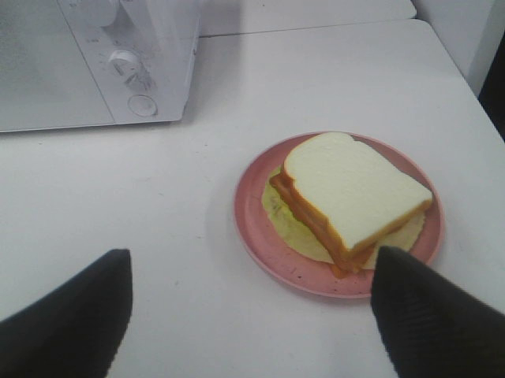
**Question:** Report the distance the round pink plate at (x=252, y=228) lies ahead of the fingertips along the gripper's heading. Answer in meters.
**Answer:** 0.278 meters

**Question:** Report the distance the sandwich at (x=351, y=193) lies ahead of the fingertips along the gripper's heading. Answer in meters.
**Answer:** 0.245 meters

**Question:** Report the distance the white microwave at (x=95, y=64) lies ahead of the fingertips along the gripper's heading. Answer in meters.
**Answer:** 0.389 meters

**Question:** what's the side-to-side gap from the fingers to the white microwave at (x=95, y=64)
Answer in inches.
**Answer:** Left by 7.0 inches

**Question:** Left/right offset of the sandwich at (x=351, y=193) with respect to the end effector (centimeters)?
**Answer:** Right by 10.0 centimeters

